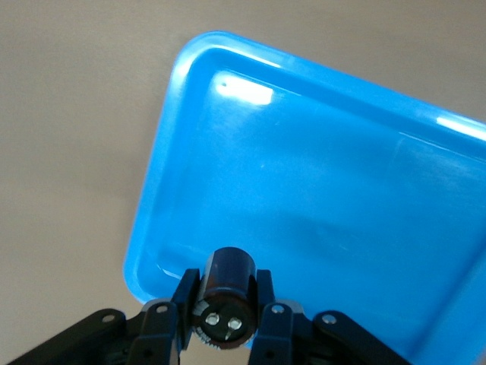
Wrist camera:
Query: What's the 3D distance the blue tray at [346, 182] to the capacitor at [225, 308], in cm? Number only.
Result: 17.9
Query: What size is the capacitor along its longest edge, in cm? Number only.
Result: 5.0
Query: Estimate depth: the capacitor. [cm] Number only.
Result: 12.5
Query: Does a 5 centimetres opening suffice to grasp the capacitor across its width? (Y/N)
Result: Y
